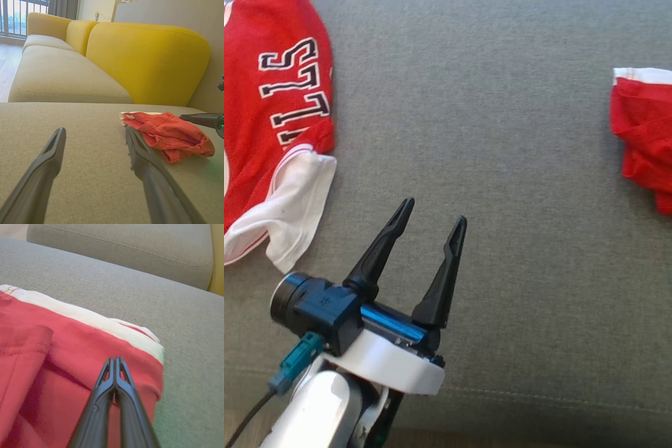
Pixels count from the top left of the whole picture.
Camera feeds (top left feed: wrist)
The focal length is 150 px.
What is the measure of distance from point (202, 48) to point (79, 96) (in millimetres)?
607

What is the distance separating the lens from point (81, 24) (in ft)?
5.88

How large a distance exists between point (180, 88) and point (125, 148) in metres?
0.62

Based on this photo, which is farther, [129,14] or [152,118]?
[129,14]

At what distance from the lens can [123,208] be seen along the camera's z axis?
0.21 meters

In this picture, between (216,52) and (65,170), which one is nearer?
(65,170)

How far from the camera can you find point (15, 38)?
3103mm

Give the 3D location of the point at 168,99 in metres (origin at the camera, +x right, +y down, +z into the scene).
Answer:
(0.288, -0.063, 0.824)

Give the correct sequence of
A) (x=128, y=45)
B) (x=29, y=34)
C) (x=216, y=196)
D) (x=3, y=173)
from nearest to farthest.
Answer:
1. (x=3, y=173)
2. (x=216, y=196)
3. (x=128, y=45)
4. (x=29, y=34)

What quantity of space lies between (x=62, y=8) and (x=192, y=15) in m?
3.10

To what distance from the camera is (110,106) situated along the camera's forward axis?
497 millimetres

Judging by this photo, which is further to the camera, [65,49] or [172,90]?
[65,49]

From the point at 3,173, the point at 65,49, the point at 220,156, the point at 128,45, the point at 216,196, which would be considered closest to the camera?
the point at 3,173

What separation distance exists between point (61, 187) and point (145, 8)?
1.50 m

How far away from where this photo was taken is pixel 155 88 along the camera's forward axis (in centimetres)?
76.7

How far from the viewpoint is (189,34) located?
2.359 ft

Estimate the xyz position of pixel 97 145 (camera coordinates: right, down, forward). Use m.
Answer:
(-0.028, 0.067, 0.295)

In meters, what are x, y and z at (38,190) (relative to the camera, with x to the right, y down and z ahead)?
(-0.031, 0.033, 0.059)

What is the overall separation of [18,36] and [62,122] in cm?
388.1

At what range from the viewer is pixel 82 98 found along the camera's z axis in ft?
2.13

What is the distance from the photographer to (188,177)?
0.29 m

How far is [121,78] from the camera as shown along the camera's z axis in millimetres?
970

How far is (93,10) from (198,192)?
105.22 inches
